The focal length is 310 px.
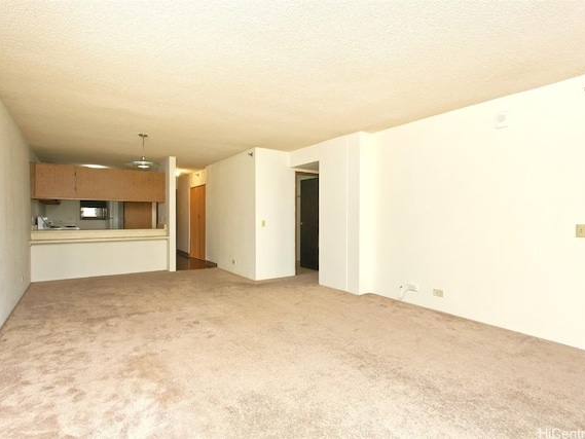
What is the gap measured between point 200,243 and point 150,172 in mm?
2250

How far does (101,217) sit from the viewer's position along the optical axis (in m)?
9.04

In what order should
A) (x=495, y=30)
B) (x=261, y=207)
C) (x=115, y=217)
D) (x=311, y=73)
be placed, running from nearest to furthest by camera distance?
(x=495, y=30)
(x=311, y=73)
(x=261, y=207)
(x=115, y=217)

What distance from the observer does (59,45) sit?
226 cm

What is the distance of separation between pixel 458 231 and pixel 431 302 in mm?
968

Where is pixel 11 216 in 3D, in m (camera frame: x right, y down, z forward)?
(-3.44, -0.04, 3.86)

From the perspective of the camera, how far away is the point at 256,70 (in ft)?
8.63

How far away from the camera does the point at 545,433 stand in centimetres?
168

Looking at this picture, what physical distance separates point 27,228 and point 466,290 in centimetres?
657

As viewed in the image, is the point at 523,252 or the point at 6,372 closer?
the point at 6,372

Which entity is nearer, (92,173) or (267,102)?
(267,102)

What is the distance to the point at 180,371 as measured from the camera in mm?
2342

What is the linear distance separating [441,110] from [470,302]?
7.33ft

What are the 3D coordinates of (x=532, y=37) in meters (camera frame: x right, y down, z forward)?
(1.64, -1.25, 2.14)

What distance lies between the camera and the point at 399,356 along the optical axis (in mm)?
2615

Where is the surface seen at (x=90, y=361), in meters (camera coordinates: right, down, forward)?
(-1.60, 1.13, 2.51)

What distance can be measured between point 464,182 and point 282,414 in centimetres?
311

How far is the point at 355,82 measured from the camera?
286cm

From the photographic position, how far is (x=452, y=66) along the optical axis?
8.39ft

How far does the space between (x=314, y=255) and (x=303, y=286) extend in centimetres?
189

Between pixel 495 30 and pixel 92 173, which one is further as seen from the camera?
pixel 92 173

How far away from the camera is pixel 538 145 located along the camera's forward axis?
3.00 metres

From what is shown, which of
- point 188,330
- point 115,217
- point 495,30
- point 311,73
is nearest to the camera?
point 495,30
